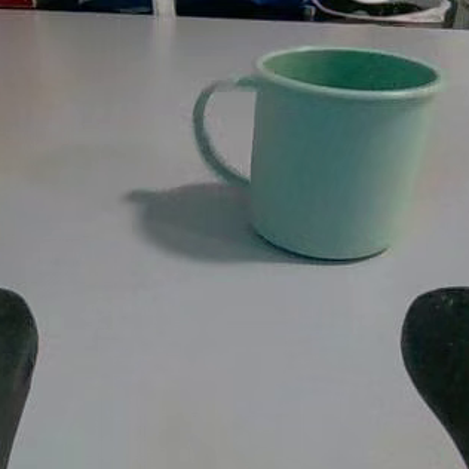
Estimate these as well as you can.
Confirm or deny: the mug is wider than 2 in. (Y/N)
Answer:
Y
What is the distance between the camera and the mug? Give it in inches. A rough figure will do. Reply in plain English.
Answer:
Roughly 10 in from the viewpoint.
